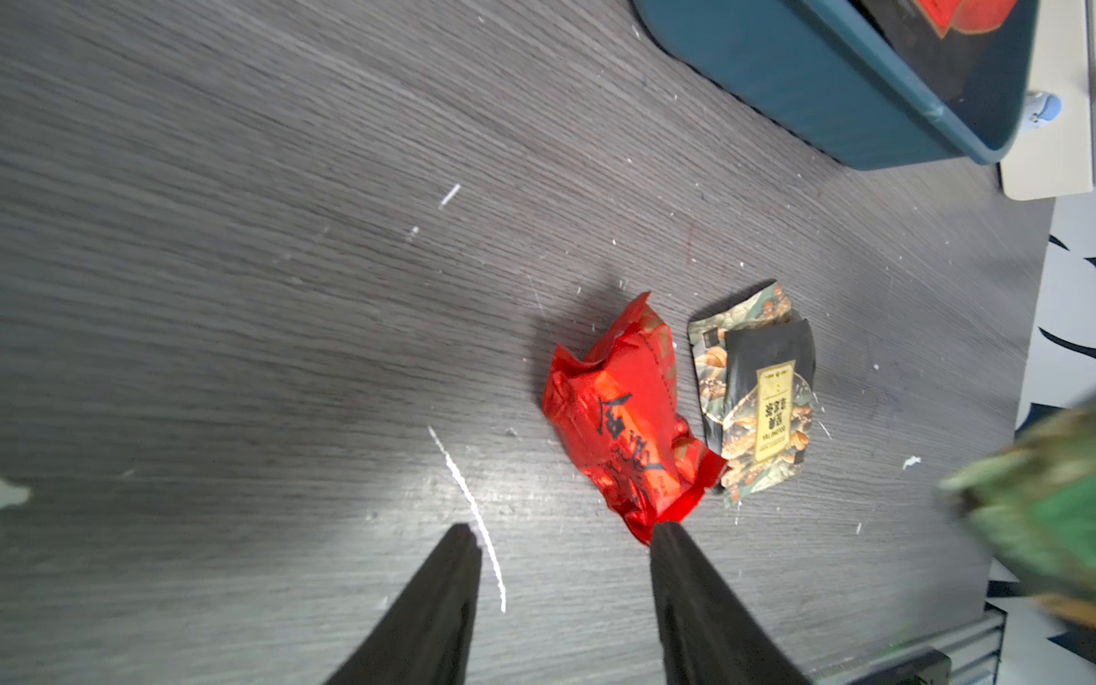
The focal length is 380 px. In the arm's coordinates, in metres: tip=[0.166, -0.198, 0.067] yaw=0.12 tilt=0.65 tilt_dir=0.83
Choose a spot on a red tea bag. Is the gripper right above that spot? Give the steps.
Red tea bag: at (611, 395)
Going straight down, the gripper lands at: (481, 469)
Error right in the picture ≈ 0.037 m
Error up in the picture ≈ 0.027 m
Picture right, in the arm's axes = (cos(yaw), sin(yaw)) = (cos(0.12), sin(0.12)) = (0.993, 0.120)
Picture up, in the arm's axes = (-sin(yaw), cos(yaw)) = (-0.120, 0.993)
Move = error right * picture right + error up * picture up = 0.037 * (0.993, 0.120) + 0.027 * (-0.120, 0.993) = (0.034, 0.031) m
New position = tip + move = (0.166, -0.198) + (0.034, 0.031) = (0.200, -0.167) m
Length of the move = sqrt(0.034^2 + 0.031^2) = 0.046 m
Lined up (within 0.02 m)? 0.046 >= 0.02, so no
